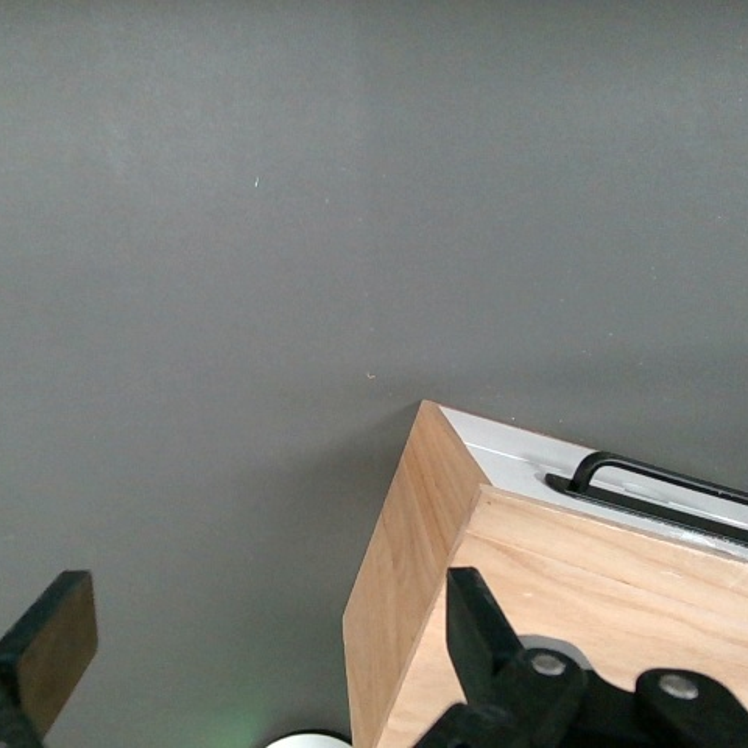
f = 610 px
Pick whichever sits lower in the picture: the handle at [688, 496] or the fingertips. the fingertips
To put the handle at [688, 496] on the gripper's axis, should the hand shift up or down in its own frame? down
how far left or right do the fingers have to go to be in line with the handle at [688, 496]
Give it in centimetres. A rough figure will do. right by 31 centimetres
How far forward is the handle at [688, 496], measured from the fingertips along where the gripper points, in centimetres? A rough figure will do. approximately 30 centimetres
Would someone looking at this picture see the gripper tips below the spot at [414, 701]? no
